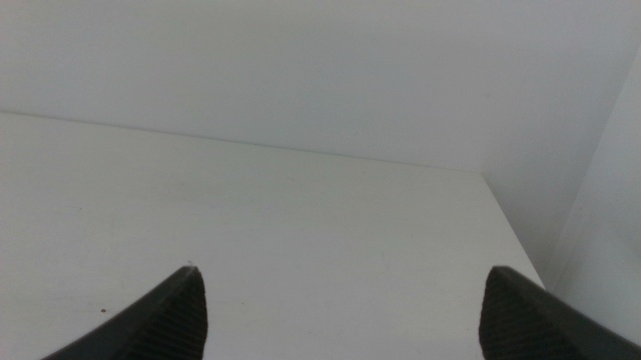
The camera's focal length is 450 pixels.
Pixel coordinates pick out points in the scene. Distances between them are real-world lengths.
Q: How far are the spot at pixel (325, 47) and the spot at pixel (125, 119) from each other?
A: ~29.8 centimeters
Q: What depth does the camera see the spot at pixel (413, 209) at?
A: ~53.8 centimeters
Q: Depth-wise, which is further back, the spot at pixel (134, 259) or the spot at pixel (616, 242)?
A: The spot at pixel (616, 242)
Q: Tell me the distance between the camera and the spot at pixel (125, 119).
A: ~63.9 centimeters
